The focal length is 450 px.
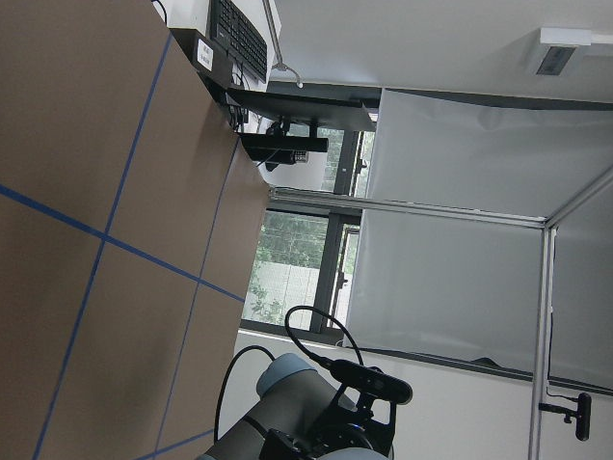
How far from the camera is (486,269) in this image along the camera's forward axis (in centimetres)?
268.1

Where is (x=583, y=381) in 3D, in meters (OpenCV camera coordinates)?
(1.538, 0.841, 2.471)

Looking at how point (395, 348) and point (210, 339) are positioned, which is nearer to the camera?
point (210, 339)

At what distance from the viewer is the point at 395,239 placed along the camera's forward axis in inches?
110.52

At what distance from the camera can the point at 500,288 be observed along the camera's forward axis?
8.666 ft

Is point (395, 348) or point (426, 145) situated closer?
point (395, 348)

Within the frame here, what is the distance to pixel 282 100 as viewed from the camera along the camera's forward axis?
1.027m

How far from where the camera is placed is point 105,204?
2.331ft

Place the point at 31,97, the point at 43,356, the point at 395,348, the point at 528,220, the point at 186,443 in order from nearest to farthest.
the point at 31,97, the point at 43,356, the point at 186,443, the point at 528,220, the point at 395,348

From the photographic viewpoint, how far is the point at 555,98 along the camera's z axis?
9.618 feet

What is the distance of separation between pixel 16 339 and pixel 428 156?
2760mm

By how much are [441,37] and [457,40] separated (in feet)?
0.307

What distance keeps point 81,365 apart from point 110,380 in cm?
10.1

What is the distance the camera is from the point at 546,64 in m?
2.510

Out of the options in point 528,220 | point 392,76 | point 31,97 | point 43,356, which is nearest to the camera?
point 31,97

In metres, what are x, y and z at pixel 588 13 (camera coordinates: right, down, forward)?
(1.366, -1.051, 2.160)

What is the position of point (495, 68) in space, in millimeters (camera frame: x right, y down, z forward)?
(1146, -974, 2711)

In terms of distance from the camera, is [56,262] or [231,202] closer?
[56,262]

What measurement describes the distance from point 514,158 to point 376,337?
1.458m

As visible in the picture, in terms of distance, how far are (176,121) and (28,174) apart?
1.234ft

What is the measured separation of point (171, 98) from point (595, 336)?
104.53 inches

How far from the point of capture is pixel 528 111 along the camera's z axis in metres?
2.961

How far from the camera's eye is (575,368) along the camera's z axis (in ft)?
8.177
